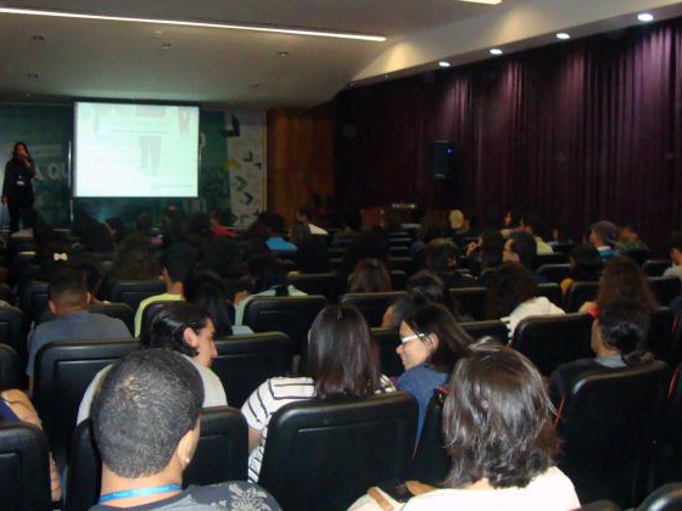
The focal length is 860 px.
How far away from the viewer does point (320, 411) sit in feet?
8.18

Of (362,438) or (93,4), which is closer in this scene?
(362,438)

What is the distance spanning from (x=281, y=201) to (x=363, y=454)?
50.1ft

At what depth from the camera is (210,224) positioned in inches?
407

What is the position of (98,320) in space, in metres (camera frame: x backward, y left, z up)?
(-4.11, 1.16, -0.31)

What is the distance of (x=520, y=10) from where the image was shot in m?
10.8

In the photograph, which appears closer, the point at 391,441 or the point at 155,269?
the point at 391,441

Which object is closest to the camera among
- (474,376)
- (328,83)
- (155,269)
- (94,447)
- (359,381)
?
(474,376)

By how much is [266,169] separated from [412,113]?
416cm

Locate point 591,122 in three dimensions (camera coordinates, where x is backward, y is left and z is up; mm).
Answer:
(-11553, -3350, 1785)

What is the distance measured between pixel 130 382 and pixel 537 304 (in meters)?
3.52

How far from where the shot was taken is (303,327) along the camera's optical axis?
5.13 m

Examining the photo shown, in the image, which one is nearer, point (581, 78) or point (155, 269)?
point (155, 269)

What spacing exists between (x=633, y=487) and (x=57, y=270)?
285 centimetres

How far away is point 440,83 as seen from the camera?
577 inches

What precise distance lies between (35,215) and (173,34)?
11.5 feet

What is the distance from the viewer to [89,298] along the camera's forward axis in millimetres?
5205

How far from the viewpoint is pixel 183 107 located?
16659mm

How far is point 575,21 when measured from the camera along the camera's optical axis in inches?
391

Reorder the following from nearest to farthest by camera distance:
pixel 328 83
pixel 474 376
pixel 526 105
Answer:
pixel 474 376 → pixel 526 105 → pixel 328 83

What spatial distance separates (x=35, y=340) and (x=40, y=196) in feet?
44.9

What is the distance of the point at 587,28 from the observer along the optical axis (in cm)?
1011

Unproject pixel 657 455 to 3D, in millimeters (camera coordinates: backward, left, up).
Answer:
(-3541, -1296, -822)
